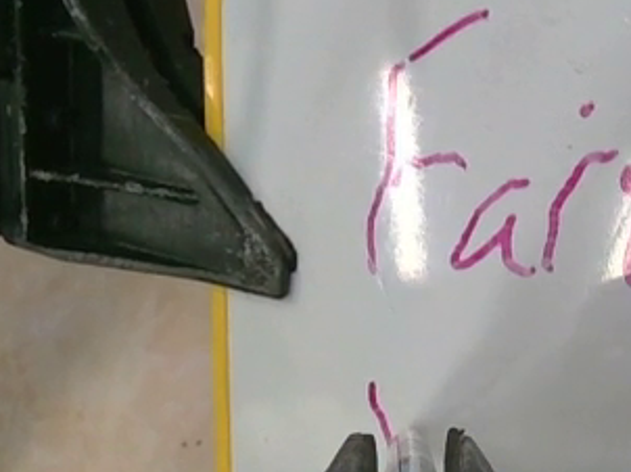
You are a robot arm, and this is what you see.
(1) Looking at this photo, what's the depth of the short new stroke at x=379, y=408 (cm)?
Solution: about 22.3 cm
(2) Straight-line distance, the short new stroke at x=379, y=408 to the point at x=36, y=410 (cm)?
Solution: about 28.3 cm
(3) Is the point at x=36, y=410 located more distant from the camera compared to the point at x=47, y=86? Write 1 for yes and 0 for no.
Solution: 1
(4) Distance of the point at x=151, y=115 from camera < 50 cm? Write 1 for yes and 0 for no.
Solution: 1
(5) I want to know how far the point at x=205, y=326 is from the camera. In cm, please.
Solution: about 42.0 cm
(6) Next: the point at x=174, y=161 or the point at x=533, y=220, which is closer to the camera?
Solution: the point at x=533, y=220
(7) How far from the camera would you say the point at x=398, y=253 is (cm)?
Solution: about 21.3 cm
